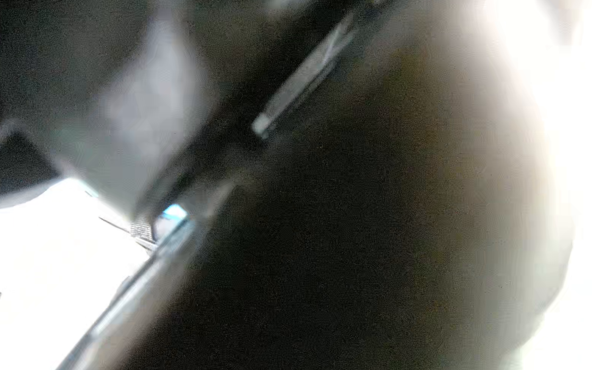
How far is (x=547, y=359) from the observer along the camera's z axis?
0.449 ft

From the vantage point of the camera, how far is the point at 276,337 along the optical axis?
0.225 feet

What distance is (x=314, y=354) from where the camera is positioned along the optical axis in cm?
7.1

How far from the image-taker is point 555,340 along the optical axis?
14.2cm
